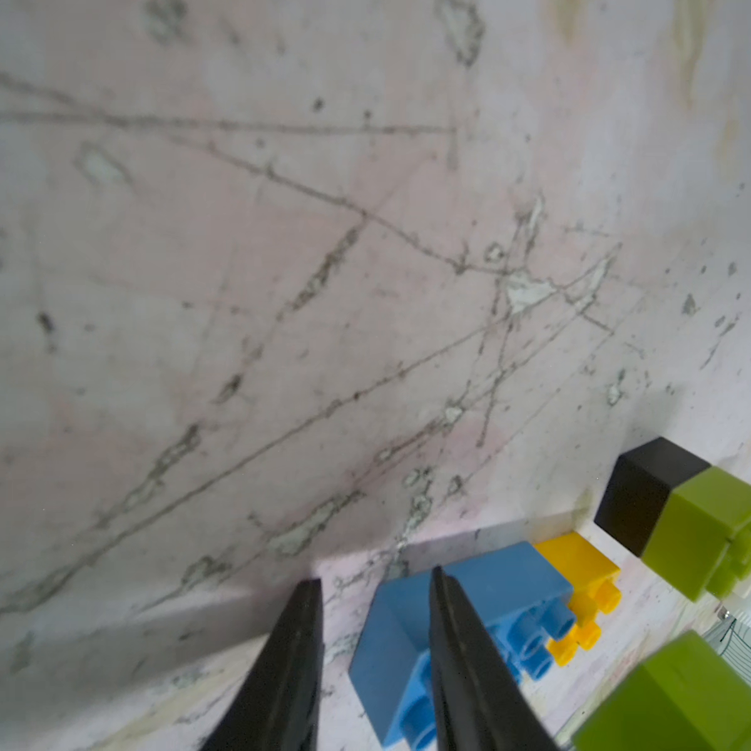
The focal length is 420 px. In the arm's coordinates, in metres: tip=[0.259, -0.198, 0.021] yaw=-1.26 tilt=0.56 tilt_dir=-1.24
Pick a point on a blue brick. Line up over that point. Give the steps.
Blue brick: at (513, 601)
Where the gripper would land: (358, 574)
Error right in the image ~ 0.037 m
Error up in the image ~ -0.014 m
Image right, in the arm's axes = (cos(yaw), sin(yaw)) = (cos(-1.26), sin(-1.26)) = (0.306, -0.952)
Image up, in the arm's axes = (-sin(yaw), cos(yaw)) = (0.952, 0.306)
Move = error right * image right + error up * image up = 0.037 * (0.306, -0.952) + (-0.014) * (0.952, 0.306) = (-0.002, -0.040) m
Goal = tip + move = (0.259, -0.198) + (-0.002, -0.040) = (0.257, -0.238) m
Length of the move = sqrt((-0.002)**2 + (-0.040)**2) = 0.040 m
Lined up before the move (within 0.02 m)? 0.040 >= 0.02, so no
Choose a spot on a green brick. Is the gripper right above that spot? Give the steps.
Green brick: at (713, 522)
Where the gripper would land: (358, 574)
Error right in the image ~ 0.108 m
Error up in the image ~ -0.013 m (measured parallel to the ground, though from here the point appears above the landing spot)
Image right, in the arm's axes = (cos(yaw), sin(yaw)) = (cos(-1.26), sin(-1.26)) = (0.306, -0.952)
Image up, in the arm's axes = (-sin(yaw), cos(yaw)) = (0.952, 0.306)
Move = error right * image right + error up * image up = 0.108 * (0.306, -0.952) + (-0.013) * (0.952, 0.306) = (0.021, -0.107) m
Goal = tip + move = (0.259, -0.198) + (0.021, -0.107) = (0.280, -0.305) m
Length of the move = sqrt(0.021**2 + (-0.107)**2) = 0.109 m
Lined up (within 0.02 m)? 0.109 >= 0.02, so no
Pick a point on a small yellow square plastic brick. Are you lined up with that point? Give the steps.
Small yellow square plastic brick: at (588, 569)
Where the gripper would land: (358, 574)
Error right in the image ~ 0.079 m
Error up in the image ~ -0.033 m
Image right, in the arm's axes = (cos(yaw), sin(yaw)) = (cos(-1.26), sin(-1.26)) = (0.306, -0.952)
Image up, in the arm's axes = (-sin(yaw), cos(yaw)) = (0.952, 0.306)
Move = error right * image right + error up * image up = 0.079 * (0.306, -0.952) + (-0.033) * (0.952, 0.306) = (-0.007, -0.085) m
Goal = tip + move = (0.259, -0.198) + (-0.007, -0.085) = (0.252, -0.283) m
Length of the move = sqrt((-0.007)**2 + (-0.085)**2) = 0.085 m
Lined up (within 0.02 m)? 0.085 >= 0.02, so no
